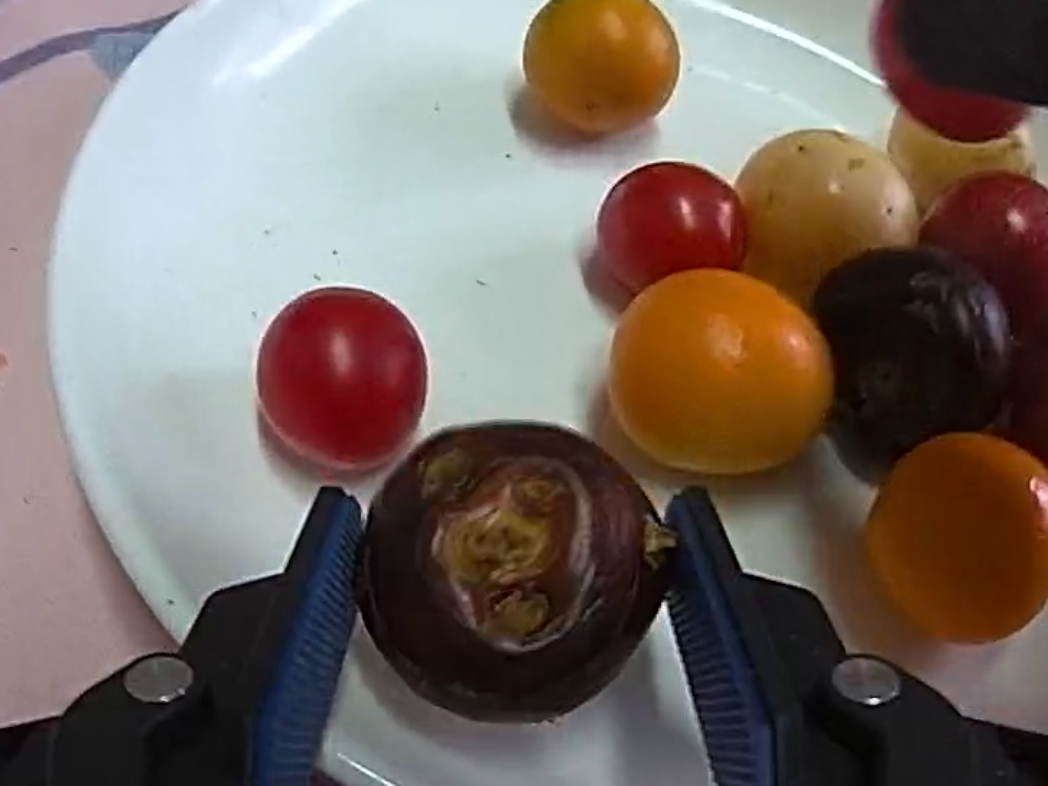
distance from the dark purple fruit at (518, 552) to the white oval plate at (318, 127) (millimeters)? 133 millimeters
Is the white oval plate or is the dark purple fruit at (518, 552) the farther one from the camera? the white oval plate
How wide is the dark purple fruit at (518, 552), for grasping purposes (millimeters)? 39 millimeters
